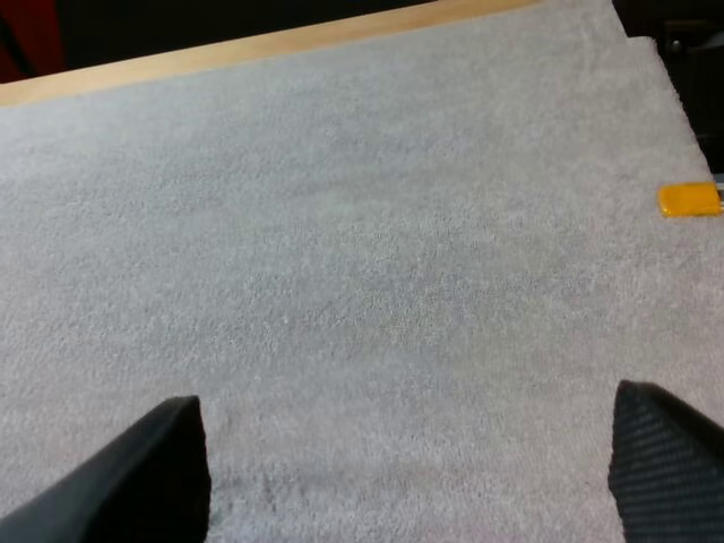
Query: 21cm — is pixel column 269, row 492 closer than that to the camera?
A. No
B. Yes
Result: A.
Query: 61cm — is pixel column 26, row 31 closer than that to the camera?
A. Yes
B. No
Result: B.
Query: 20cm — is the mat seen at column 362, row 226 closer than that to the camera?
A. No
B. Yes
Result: A.
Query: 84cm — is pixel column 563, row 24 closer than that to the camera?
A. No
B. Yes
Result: B.
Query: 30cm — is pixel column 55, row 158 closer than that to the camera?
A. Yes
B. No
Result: B.
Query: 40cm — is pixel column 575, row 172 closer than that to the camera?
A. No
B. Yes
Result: A.
